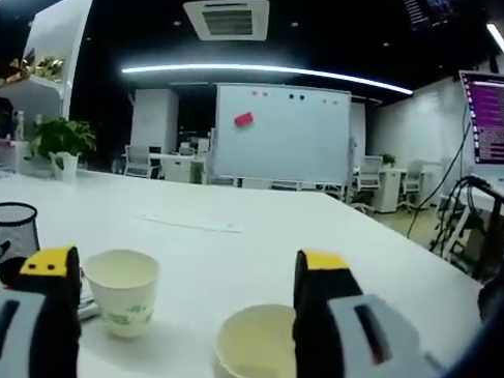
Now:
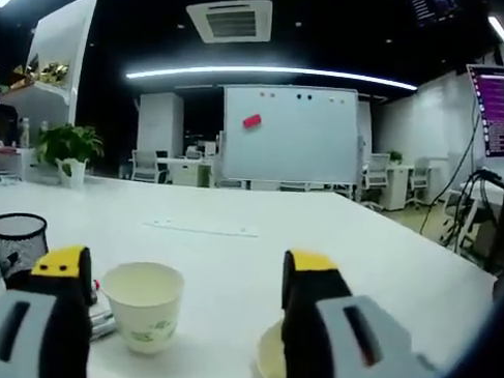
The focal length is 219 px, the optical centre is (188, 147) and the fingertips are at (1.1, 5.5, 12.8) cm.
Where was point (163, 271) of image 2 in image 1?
[142, 258]
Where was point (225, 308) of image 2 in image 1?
[203, 299]
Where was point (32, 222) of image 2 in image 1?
[24, 210]
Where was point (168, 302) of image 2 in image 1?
[142, 286]
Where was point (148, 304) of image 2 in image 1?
[123, 287]
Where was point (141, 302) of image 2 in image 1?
[118, 285]
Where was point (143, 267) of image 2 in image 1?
[124, 254]
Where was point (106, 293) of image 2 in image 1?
[87, 276]
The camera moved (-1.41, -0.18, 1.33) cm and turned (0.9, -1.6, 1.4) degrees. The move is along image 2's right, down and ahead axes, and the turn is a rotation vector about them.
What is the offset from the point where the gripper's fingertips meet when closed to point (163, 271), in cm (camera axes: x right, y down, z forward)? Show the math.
Match in image 1: (142, 258)
Lens distortion: too large to triangulate
Depth by eye ≈ 18.6 cm
Right of the camera ≈ -2.4 cm
Down from the camera ≈ 11.9 cm
From the fingertips = (right, down, depth) − fingertips = (-2.4, 11.9, 18.6) − (1.1, 5.5, 12.8) = (-3.5, 6.4, 5.8) cm
Between the fingers? no
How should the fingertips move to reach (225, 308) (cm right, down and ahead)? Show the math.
Match in image 1: (203, 299)
Lens distortion: too large to triangulate
Depth by eye ≈ 22.0 cm
Right of the camera ≈ 4.7 cm
Down from the camera ≈ 20.4 cm
From the fingertips = (right, down, depth) − fingertips = (4.7, 20.4, 22.0) − (1.1, 5.5, 12.8) = (3.6, 14.9, 9.2) cm
Between the fingers? no
